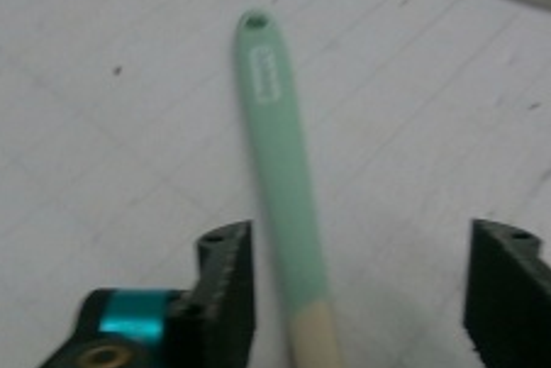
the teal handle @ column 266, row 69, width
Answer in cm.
about 1.3 cm
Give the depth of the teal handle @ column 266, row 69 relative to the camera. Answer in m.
about 0.164 m
